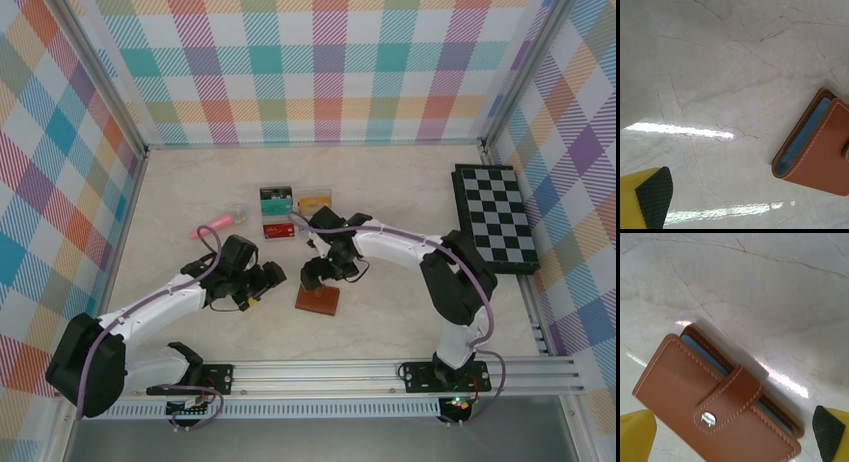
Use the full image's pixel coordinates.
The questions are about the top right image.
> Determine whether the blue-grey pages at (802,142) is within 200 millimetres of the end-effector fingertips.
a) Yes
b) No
a)
